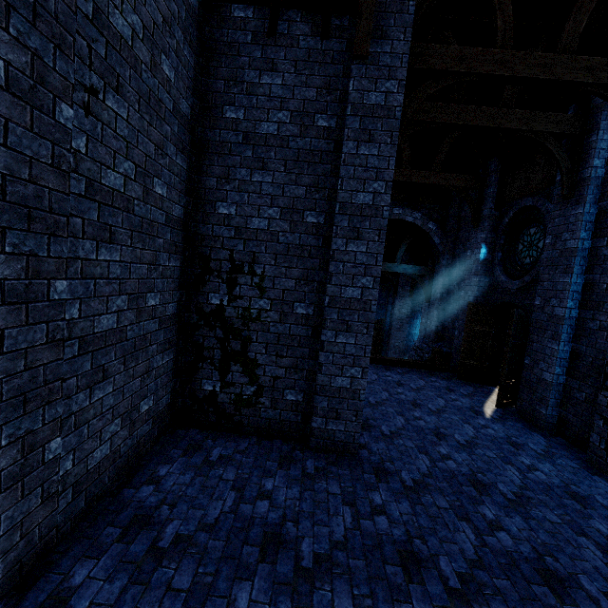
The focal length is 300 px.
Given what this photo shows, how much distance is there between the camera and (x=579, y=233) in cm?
648

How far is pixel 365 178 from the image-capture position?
473cm

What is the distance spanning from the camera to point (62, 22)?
247cm

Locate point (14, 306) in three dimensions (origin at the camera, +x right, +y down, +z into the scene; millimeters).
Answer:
(-2225, 18, 2338)

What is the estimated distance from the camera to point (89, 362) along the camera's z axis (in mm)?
3211

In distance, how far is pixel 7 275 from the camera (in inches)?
88.8

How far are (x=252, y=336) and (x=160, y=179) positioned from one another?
9.11 ft

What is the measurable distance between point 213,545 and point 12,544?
67.3 inches

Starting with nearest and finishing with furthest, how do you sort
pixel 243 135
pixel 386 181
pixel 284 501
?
pixel 284 501
pixel 386 181
pixel 243 135

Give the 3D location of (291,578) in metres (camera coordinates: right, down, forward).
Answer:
(-0.12, 2.67, 2.96)

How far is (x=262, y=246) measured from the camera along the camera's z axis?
5.18m

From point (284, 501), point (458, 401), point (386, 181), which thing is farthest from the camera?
point (458, 401)

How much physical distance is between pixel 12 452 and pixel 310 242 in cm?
427

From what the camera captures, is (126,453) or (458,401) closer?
(126,453)

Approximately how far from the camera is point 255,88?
4.97m

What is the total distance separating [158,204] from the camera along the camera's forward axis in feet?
13.8

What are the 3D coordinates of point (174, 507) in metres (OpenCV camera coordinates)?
(-1.56, 2.45, 3.65)

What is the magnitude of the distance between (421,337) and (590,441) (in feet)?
30.7

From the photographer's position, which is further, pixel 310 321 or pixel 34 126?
pixel 310 321

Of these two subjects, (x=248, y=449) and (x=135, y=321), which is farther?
(x=248, y=449)

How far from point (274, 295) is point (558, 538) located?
5.03 metres

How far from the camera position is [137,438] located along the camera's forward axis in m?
4.32

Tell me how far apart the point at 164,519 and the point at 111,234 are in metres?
3.27
